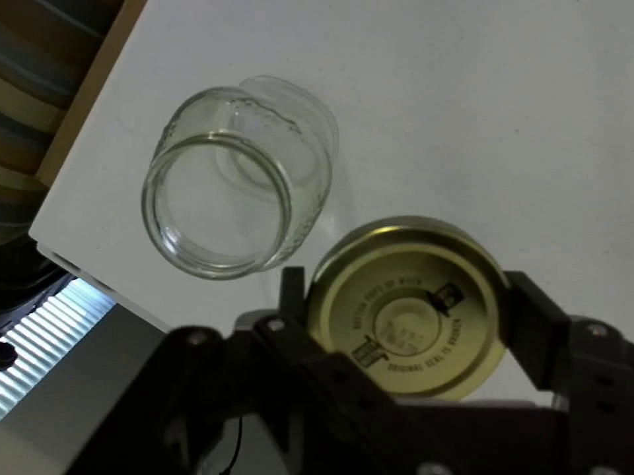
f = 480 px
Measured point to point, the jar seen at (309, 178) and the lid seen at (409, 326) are 8.9 cm apart.
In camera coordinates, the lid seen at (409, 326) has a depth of 14.7 cm.
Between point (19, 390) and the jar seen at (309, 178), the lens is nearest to the jar seen at (309, 178).
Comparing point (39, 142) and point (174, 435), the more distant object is point (39, 142).
